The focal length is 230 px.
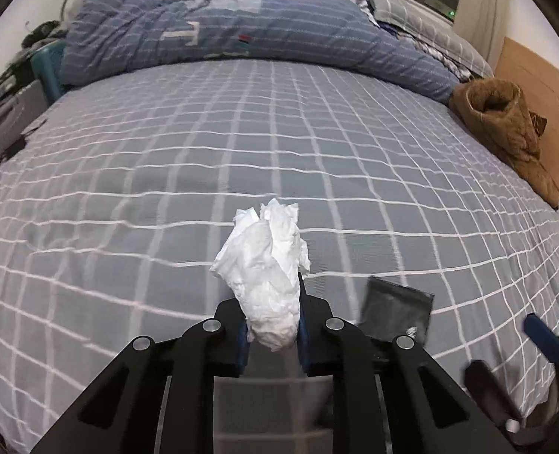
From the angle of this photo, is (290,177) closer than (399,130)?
Yes

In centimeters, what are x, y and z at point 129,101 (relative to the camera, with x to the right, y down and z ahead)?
(-30.8, -26.2, 34.7)

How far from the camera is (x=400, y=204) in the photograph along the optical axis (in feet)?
0.696

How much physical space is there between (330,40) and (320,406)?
787 mm

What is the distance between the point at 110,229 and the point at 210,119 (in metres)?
0.206

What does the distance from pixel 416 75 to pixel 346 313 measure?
837mm

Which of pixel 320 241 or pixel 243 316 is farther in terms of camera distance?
pixel 320 241

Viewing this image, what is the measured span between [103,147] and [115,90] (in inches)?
13.94

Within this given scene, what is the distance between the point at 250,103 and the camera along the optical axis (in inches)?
13.11

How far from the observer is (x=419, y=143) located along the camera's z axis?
0.326 m

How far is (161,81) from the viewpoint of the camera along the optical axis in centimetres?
43.1

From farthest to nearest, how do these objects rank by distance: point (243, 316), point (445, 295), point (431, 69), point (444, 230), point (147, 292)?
point (431, 69) > point (444, 230) > point (445, 295) > point (147, 292) > point (243, 316)

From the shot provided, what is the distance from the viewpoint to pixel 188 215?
173 mm

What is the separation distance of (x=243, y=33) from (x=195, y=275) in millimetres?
687

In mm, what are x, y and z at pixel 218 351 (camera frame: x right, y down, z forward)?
(-20, 41, 66)

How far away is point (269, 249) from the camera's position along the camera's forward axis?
8.7cm

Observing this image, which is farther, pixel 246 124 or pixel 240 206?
pixel 246 124

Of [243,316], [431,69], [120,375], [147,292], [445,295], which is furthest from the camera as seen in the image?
[431,69]

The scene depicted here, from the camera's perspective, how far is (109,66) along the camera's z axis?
0.453m

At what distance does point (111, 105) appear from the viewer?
33.8cm

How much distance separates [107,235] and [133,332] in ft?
0.295

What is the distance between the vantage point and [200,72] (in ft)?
1.552

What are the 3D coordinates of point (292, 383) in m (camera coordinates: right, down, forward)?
(0.008, 0.091, 0.111)
